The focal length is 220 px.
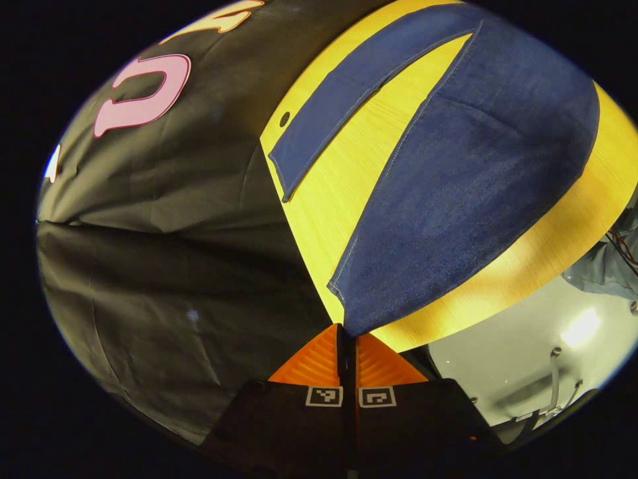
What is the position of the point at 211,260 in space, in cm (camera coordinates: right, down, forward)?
(-34.5, 7.2, 61.1)

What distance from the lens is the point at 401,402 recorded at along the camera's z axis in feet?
0.150

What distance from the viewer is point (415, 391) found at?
1.97 inches

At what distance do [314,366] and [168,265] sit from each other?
671 mm

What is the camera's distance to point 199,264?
60.0 cm

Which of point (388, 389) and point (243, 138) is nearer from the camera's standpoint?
point (388, 389)

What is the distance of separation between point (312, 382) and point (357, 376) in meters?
0.020

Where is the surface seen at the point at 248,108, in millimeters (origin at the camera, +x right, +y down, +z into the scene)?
(-220, -423, 478)

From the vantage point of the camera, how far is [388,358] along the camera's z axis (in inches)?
3.37

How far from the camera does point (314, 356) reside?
0.310ft

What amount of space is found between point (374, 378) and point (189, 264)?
26.46 inches

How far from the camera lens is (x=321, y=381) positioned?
2.83 inches

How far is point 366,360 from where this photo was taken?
87 mm

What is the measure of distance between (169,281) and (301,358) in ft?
2.136

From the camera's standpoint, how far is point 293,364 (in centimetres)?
8.6
